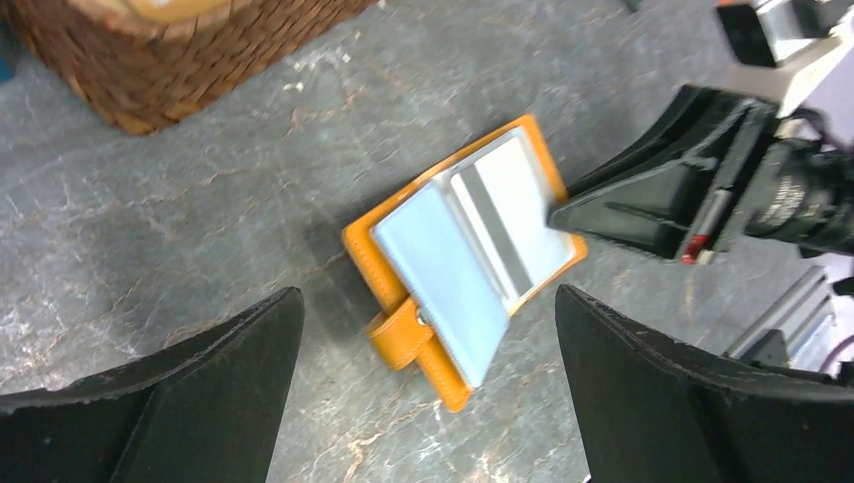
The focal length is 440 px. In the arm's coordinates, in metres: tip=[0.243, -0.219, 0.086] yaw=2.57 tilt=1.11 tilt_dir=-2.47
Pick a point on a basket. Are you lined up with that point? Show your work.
Basket: pixel (149, 69)
Spot straight below the gripper: (344, 298)
Error right in the picture ≈ -0.086 m
Error up in the picture ≈ 0.065 m
Picture right, in the arm's axes = (cos(yaw), sin(yaw)) = (cos(2.57), sin(2.57)) = (-0.841, 0.541)
Picture up, in the arm's axes = (-sin(yaw), cos(yaw)) = (-0.541, -0.841)
Move = error right · picture right + error up · picture up = -0.086 · (-0.841, 0.541) + 0.065 · (-0.541, -0.841) = (0.037, -0.101) m
New position = tip + move = (0.243, -0.219) + (0.037, -0.101) = (0.280, -0.320) m
Distance to move = √(0.037² + (-0.101)²) = 0.108 m
Lined up (within 0.02 m)? 0.108 ≥ 0.02, so no
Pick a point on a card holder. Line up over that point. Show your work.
Card holder: pixel (404, 339)
Spot straight below the gripper: (344, 298)
Error right in the picture ≈ 0.011 m
Error up in the picture ≈ -0.017 m
Picture right, in the arm's axes = (cos(yaw), sin(yaw)) = (cos(2.57), sin(2.57)) = (-0.841, 0.541)
Picture up, in the arm's axes = (-sin(yaw), cos(yaw)) = (-0.541, -0.841)
Move = error right · picture right + error up · picture up = 0.011 · (-0.841, 0.541) + (-0.017) · (-0.541, -0.841) = (0.000, 0.020) m
New position = tip + move = (0.243, -0.219) + (0.000, 0.020) = (0.243, -0.199) m
Distance to move = √(0.000² + 0.020²) = 0.02000 m
Lined up already (within 0.02 m)? 0.02000 ≥ 0.02, so no
